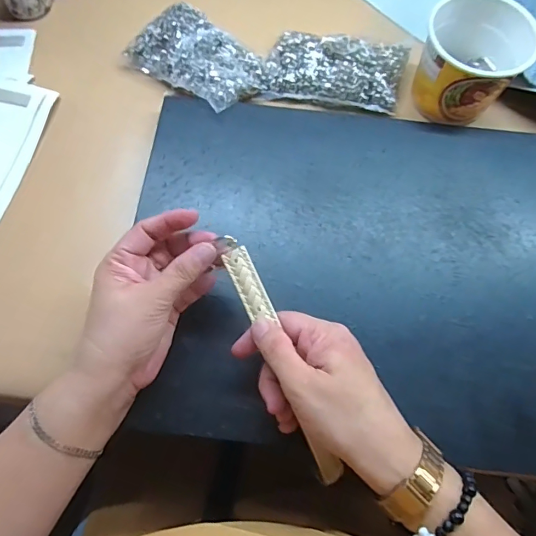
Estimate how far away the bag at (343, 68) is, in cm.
43.3
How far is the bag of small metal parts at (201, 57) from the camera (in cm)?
43.2
